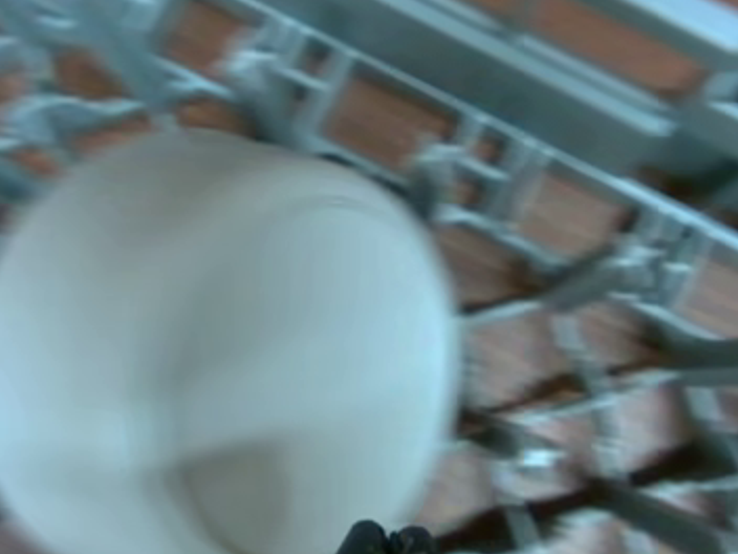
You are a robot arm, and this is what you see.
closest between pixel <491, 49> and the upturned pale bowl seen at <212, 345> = The upturned pale bowl seen at <212, 345>.
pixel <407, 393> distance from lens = 6.5in.
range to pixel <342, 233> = 6.1in.
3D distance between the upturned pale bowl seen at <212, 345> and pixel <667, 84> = 5.8in.
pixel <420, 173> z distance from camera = 6.5in.
